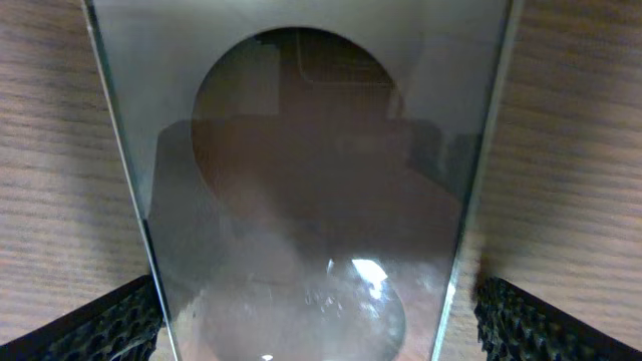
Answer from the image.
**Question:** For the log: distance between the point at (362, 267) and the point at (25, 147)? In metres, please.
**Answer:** 0.091

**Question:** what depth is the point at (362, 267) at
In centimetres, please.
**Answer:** 9.1

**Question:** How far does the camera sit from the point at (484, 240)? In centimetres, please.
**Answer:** 9.0

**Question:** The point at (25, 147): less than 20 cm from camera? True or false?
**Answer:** true

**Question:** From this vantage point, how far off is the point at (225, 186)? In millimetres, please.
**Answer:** 81

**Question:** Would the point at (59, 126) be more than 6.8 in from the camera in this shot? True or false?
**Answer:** false

